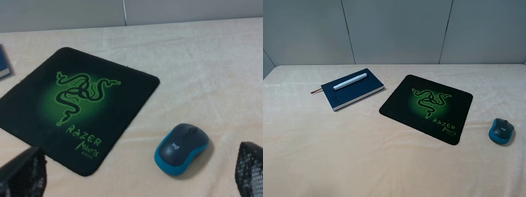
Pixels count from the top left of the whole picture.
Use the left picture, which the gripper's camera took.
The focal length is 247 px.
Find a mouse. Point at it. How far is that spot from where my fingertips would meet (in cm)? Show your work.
Where the fingertips would meet: pixel (140, 163), depth: about 12.0 cm
Mouse: pixel (182, 149), depth: about 36.7 cm
Forward = object depth - fingertip depth = 36.7 - 12.0 = 24.7 cm
Right of the fingertips: about 7.2 cm
Down from the fingertips: about 4.2 cm
Straight-line distance = sqrt(forward^2 + right^2 + down^2) = sqrt(24.7^2 + 7.2^2 + 4.2^2) = 26.1 cm
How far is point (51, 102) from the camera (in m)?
0.510
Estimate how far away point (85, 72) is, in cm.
56.4
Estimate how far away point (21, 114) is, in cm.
49.7
